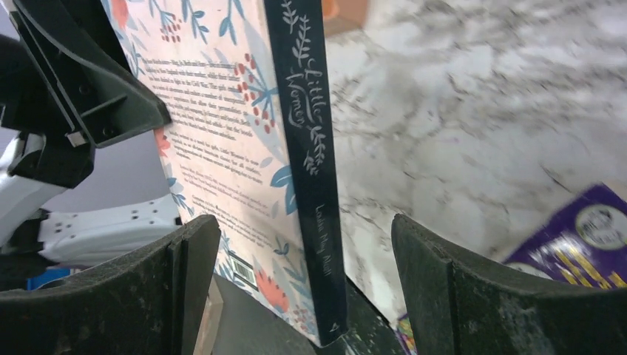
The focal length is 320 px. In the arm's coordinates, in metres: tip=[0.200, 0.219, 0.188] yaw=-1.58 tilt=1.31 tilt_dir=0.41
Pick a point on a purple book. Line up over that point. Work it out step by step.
Purple book: pixel (573, 253)
Going straight down, the gripper lands at: (304, 220)
Offset right in the picture ≈ 0.052 m
Offset up in the picture ≈ -0.018 m
Picture right, in the arm's axes = (cos(yaw), sin(yaw)) = (cos(-1.58), sin(-1.58)) = (-0.009, -1.000)
Picture up, in the arm's axes = (-sin(yaw), cos(yaw)) = (1.000, -0.009)
Move = offset right · picture right + offset up · picture up = 0.052 · (-0.009, -1.000) + (-0.018) · (1.000, -0.009) = (-0.018, -0.052) m
New position = tip + move = (0.200, 0.219) + (-0.018, -0.052) = (0.182, 0.167) m
Distance to move = √((-0.018)² + (-0.052)²) = 0.055 m
Lined up before moving (within 0.02 m)? 0.055 ≥ 0.02, so no
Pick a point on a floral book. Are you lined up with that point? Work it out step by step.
Floral book: pixel (225, 55)
Going straight down, the gripper lands at: (304, 220)
Offset right in the picture ≈ 0.021 m, after correcting for the viewing angle (in raw pixels, the point is left of the landing spot)
Offset up in the picture ≈ 0.057 m
Picture right, in the arm's axes = (cos(yaw), sin(yaw)) = (cos(-1.58), sin(-1.58)) = (-0.009, -1.000)
Picture up, in the arm's axes = (-sin(yaw), cos(yaw)) = (1.000, -0.009)
Move = offset right · picture right + offset up · picture up = 0.021 · (-0.009, -1.000) + 0.057 · (1.000, -0.009) = (0.057, -0.022) m
New position = tip + move = (0.200, 0.219) + (0.057, -0.022) = (0.257, 0.197) m
Distance to move = √(0.057² + (-0.022)²) = 0.061 m
Lined up (within 0.02 m)? 0.061 ≥ 0.02, so no
